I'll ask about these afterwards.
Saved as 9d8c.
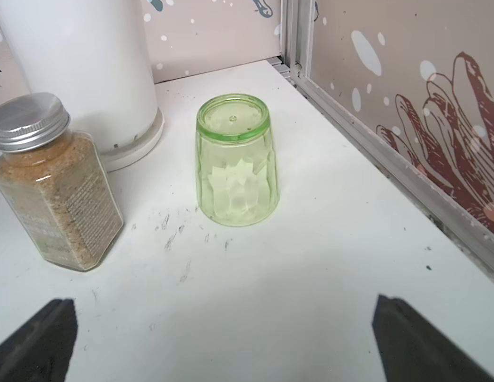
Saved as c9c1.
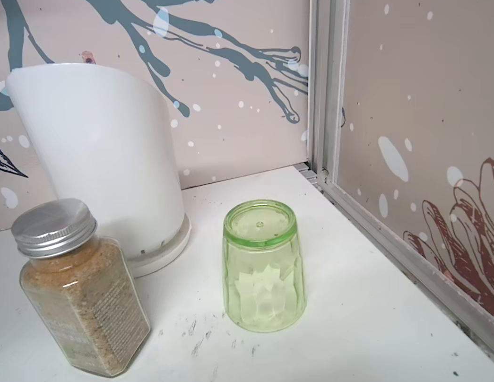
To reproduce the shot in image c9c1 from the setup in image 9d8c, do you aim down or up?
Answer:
Up
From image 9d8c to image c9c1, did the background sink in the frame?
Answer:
Yes
